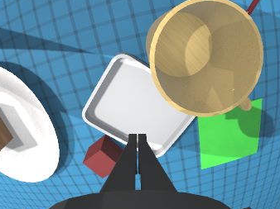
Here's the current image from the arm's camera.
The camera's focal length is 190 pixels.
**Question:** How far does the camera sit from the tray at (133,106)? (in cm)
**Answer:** About 23.1 cm.

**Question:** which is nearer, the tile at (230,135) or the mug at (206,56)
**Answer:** The mug.

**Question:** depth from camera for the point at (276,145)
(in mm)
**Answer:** About 265 mm.

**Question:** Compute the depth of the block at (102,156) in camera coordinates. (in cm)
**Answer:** About 22.2 cm.

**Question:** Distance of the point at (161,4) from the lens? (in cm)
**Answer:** About 18.5 cm.

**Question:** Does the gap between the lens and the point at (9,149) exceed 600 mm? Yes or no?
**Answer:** No.

